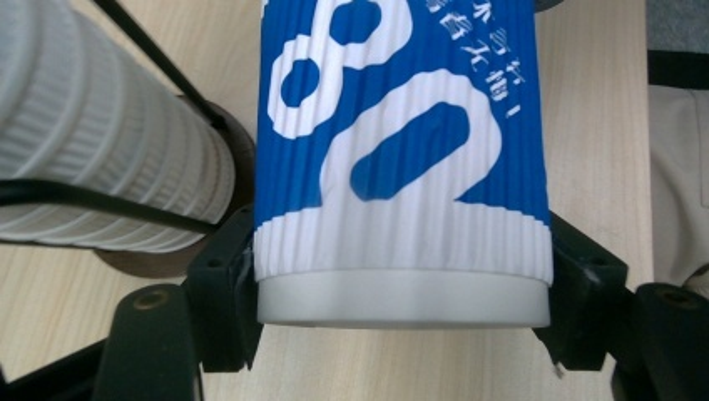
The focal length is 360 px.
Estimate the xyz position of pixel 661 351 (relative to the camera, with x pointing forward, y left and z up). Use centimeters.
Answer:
(5.1, -4.3, -2.1)

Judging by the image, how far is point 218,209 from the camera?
0.188 m

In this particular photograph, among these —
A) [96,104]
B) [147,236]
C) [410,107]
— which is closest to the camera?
[410,107]

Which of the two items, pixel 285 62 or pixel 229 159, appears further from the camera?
pixel 229 159

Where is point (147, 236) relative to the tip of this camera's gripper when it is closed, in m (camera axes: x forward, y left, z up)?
(0.045, 0.101, -0.008)

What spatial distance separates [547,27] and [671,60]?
0.881 ft

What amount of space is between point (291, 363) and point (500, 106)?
0.175m

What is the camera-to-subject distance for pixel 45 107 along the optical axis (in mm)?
90

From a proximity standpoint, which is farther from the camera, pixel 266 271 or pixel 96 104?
pixel 96 104

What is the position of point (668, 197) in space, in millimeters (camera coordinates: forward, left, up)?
(279, -242, 2)

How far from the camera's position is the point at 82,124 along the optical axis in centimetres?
10.1

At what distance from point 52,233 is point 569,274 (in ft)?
0.494

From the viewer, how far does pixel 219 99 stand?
0.744 ft

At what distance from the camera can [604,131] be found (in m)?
0.212

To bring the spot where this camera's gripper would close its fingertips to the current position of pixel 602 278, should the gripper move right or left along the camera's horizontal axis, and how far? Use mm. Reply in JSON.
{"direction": "right", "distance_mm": 34}

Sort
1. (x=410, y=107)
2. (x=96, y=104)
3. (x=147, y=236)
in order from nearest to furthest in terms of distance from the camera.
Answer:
(x=410, y=107)
(x=96, y=104)
(x=147, y=236)

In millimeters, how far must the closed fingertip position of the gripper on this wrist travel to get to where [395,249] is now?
58

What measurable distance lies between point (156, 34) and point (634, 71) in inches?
12.08

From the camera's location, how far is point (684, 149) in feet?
0.920

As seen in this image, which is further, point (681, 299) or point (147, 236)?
point (147, 236)

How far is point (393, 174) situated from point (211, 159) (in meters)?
0.142

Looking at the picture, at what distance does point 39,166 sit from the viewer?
9.3cm

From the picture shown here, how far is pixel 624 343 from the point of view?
6.4 cm

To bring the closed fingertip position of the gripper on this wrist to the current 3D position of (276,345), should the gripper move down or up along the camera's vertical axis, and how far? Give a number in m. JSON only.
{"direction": "down", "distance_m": 0.070}

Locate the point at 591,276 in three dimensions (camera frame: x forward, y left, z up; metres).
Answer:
(0.064, -0.042, -0.013)

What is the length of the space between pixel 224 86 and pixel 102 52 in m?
0.125

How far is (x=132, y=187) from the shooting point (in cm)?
12.7
